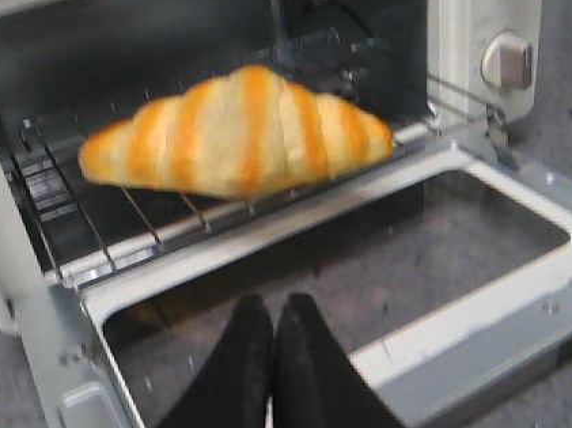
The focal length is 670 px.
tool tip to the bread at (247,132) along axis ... 19.8 cm
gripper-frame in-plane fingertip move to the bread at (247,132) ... left 0.9 cm and down 2.9 cm
